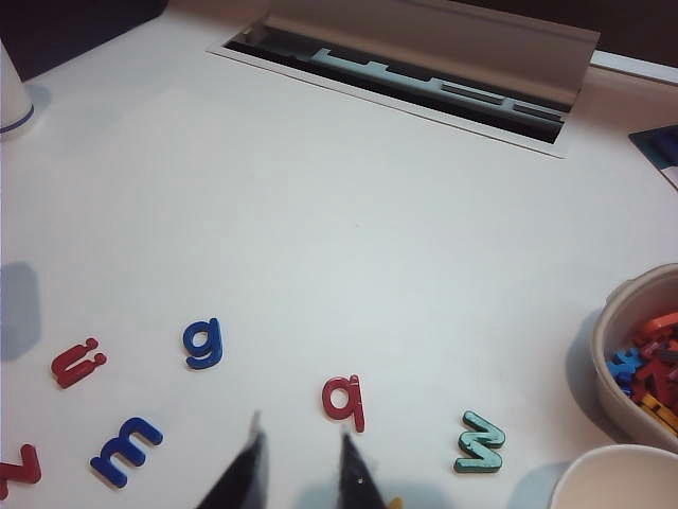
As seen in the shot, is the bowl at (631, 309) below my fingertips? No.
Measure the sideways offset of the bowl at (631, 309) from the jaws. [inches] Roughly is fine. Right: 7 inches.
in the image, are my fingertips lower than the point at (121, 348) Yes.
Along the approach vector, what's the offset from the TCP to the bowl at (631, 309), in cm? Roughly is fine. 16 centimetres.
